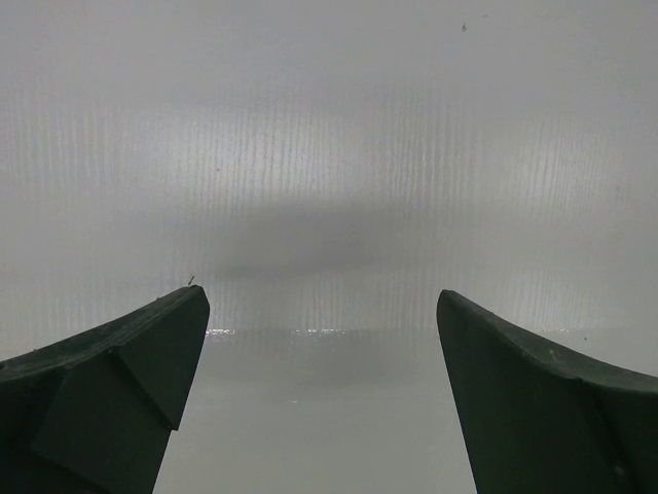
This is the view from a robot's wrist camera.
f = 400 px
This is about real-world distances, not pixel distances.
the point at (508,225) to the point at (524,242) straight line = 0.017 metres
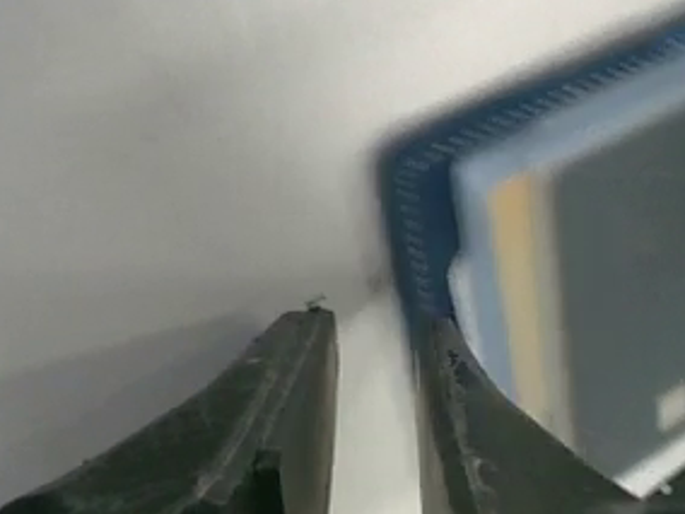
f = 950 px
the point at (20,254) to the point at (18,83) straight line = 0.024 metres
